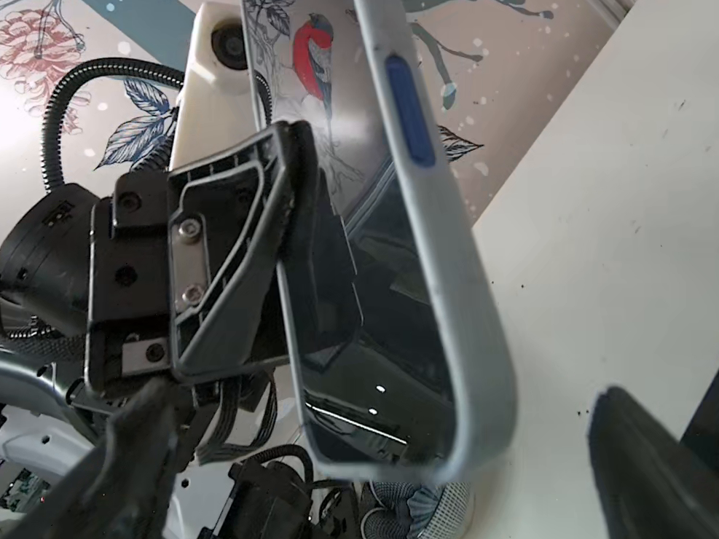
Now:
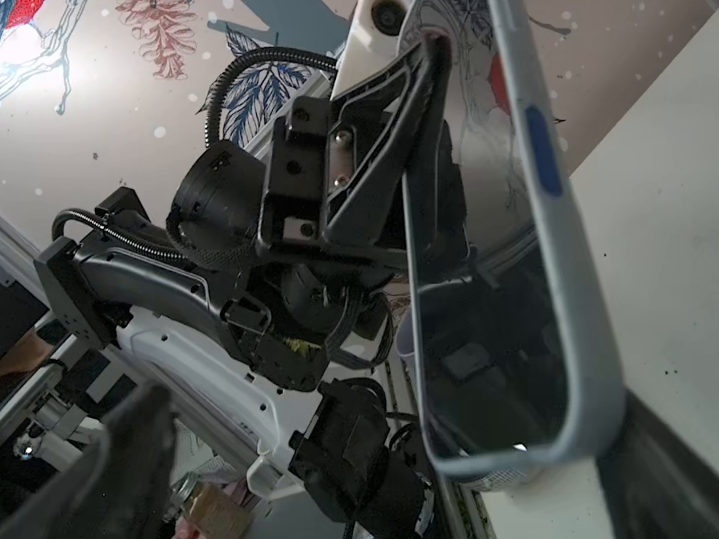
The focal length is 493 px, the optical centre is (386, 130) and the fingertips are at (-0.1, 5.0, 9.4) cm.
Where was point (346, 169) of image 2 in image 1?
[198, 271]
